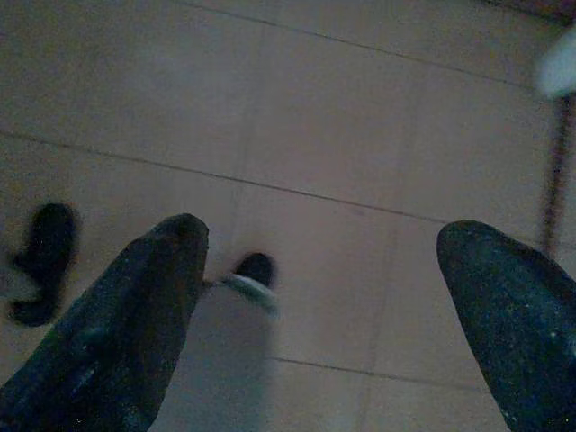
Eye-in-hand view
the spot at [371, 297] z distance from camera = 66.7 cm.
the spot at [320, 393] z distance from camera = 64.4 cm.
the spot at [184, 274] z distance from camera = 8.1 cm.
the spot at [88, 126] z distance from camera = 60.9 cm.
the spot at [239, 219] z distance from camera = 64.2 cm.
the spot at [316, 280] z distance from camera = 65.5 cm.
